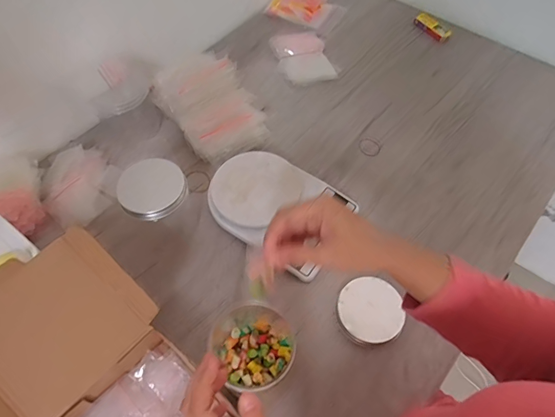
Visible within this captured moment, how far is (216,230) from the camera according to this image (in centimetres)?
60.7

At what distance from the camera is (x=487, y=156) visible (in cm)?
71.4

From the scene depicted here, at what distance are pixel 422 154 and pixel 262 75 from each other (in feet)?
1.110

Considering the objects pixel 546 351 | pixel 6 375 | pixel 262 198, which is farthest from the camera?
pixel 262 198

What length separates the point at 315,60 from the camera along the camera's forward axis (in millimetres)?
803

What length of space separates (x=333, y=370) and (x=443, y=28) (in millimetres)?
741

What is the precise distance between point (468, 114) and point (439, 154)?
0.106 m

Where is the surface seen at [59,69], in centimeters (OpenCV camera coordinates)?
(-38.2, -24.3, 68.5)

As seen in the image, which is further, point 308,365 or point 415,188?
point 415,188

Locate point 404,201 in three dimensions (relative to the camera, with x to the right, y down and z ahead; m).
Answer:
(0.237, -0.014, 0.731)

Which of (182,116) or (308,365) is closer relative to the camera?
(308,365)

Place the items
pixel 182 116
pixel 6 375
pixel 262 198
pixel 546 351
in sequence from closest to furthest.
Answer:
1. pixel 546 351
2. pixel 6 375
3. pixel 262 198
4. pixel 182 116

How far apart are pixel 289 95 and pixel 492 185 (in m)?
0.401

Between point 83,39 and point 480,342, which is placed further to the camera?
point 83,39

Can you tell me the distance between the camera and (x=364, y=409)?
484 mm

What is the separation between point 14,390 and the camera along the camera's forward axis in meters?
0.429

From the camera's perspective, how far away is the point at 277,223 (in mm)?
356

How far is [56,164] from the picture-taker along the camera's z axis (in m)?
0.666

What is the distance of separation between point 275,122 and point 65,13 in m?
0.423

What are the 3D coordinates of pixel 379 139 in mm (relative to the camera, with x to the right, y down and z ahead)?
(182, -123, 699)

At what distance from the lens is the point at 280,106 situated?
28.90 inches

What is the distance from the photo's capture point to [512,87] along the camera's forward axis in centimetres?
89.3

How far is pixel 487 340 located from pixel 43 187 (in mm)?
665
